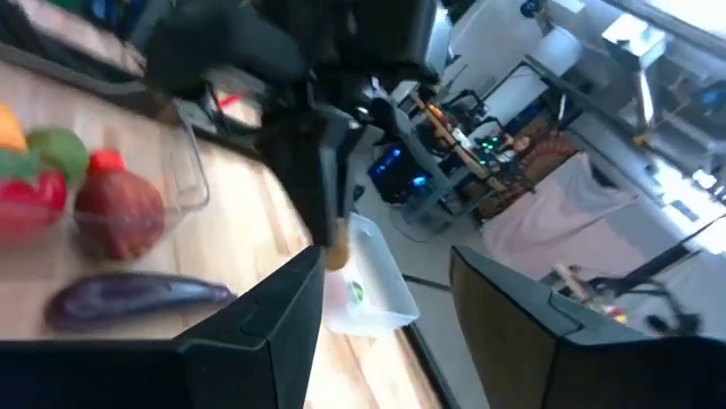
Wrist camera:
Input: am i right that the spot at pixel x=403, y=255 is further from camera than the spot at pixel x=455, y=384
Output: Yes
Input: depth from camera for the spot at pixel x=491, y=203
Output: 16 feet
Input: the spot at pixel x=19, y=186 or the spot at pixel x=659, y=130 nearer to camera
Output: The spot at pixel x=19, y=186
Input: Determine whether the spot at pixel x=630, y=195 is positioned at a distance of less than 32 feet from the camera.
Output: Yes
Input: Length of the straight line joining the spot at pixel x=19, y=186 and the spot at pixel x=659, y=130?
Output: 17 feet
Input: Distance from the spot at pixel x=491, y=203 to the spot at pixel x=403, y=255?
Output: 7 feet
